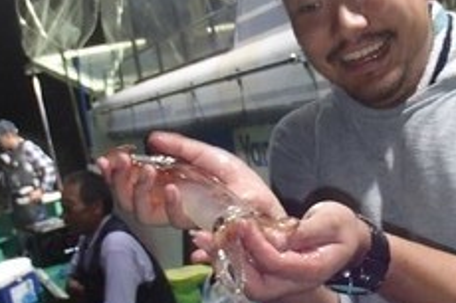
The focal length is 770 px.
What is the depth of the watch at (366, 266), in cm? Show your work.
Endpoints: (375, 225), (342, 293)
True size: about 6.7 cm
Apparent size = sqrt((375 - 342)^2 + (293 - 225)^2) = 76 px
Depth = focal length * true size / apparent size = 770 * 6.7 / 76 = 67.9 cm
